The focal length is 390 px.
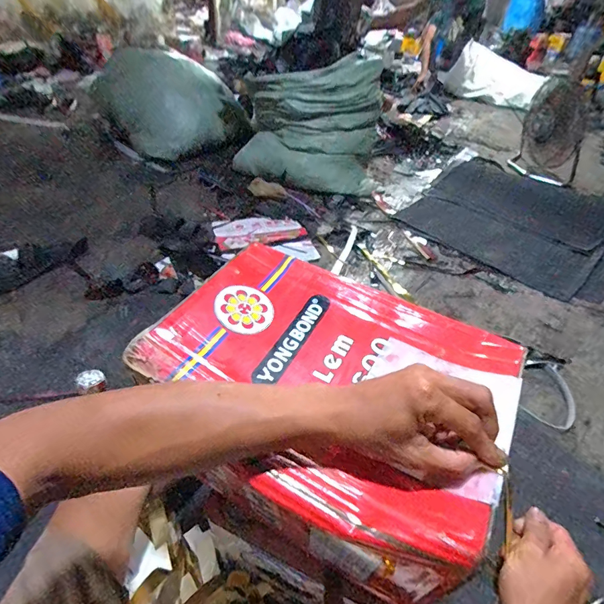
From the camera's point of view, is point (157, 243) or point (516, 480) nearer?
point (516, 480)

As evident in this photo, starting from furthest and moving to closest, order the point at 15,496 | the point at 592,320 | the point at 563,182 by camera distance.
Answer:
the point at 563,182 > the point at 592,320 > the point at 15,496

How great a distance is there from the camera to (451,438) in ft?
1.06

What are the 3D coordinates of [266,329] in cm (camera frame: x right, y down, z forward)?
(-3.9, 3.1, 42.8)

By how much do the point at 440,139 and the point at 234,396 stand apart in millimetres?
2401

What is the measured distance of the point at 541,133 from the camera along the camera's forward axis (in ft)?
6.62

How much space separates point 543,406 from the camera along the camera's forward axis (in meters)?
0.93

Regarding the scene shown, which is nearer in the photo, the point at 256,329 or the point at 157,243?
the point at 256,329

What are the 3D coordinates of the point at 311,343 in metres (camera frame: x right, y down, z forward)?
(0.011, 0.046, 0.425)

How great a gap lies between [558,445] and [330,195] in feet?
3.90

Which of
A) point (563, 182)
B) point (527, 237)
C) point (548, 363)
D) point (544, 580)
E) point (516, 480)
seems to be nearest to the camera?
point (544, 580)

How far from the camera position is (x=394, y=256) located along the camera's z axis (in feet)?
4.55

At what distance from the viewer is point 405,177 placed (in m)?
1.89

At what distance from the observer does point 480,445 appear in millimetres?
300

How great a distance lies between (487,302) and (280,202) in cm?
87.3

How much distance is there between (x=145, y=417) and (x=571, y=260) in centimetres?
159.2

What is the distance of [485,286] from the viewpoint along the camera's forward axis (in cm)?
131.3

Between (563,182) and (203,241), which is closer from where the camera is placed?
(203,241)

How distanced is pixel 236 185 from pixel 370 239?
0.65m

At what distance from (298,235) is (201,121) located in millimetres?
758

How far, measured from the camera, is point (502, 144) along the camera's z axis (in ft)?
7.57

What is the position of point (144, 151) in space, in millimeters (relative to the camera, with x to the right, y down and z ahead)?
(-702, -672, 1729)

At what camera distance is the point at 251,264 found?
1.596 feet
